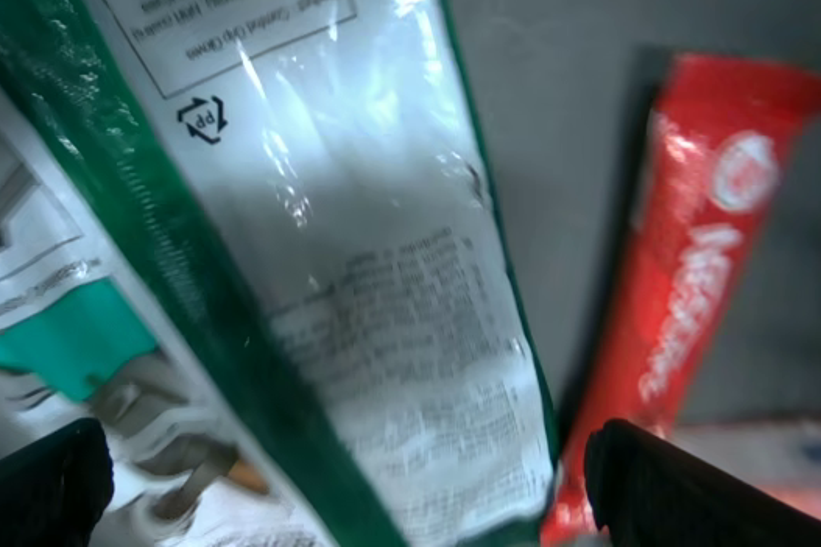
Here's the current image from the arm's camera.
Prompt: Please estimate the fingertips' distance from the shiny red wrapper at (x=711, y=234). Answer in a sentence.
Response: From the fingertips, the distance to the shiny red wrapper at (x=711, y=234) comes to 9.4 centimetres.

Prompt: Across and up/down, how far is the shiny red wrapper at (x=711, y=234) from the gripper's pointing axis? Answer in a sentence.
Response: It's 8.3 centimetres right and 2.8 centimetres up in the gripper's frame.

